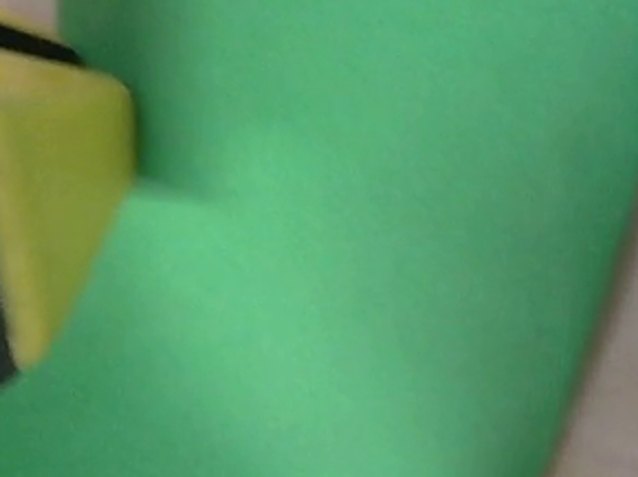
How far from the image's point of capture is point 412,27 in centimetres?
9.5

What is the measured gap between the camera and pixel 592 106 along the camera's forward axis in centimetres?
8.3

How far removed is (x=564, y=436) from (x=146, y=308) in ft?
0.232

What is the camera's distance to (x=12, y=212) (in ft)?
0.320

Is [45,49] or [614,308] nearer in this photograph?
[614,308]

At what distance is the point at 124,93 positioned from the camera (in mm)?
125

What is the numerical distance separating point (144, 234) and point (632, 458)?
0.079m

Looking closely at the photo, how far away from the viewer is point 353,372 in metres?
0.108

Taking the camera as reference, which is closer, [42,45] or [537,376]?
[537,376]

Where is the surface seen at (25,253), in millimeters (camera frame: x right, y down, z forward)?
(-34, 2, 101)

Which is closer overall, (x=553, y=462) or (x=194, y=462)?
(x=553, y=462)

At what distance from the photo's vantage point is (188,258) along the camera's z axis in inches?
4.99

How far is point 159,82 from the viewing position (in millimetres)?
125

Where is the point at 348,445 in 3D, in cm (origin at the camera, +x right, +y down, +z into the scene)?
(0.4, 2.7, 11.0)

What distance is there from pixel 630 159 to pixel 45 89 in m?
0.068

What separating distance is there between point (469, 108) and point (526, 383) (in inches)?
1.16

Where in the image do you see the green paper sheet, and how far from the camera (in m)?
[377, 146], 0.101 m

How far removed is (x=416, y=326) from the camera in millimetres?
100
